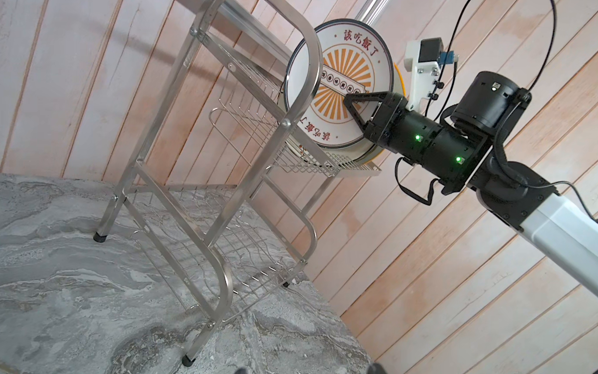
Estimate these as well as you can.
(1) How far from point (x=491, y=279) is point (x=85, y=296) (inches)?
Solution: About 30.1 inches apart.
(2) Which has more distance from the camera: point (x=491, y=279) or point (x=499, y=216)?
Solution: Point (x=491, y=279) is deeper.
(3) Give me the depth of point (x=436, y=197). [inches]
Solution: I'd say 27.8 inches.
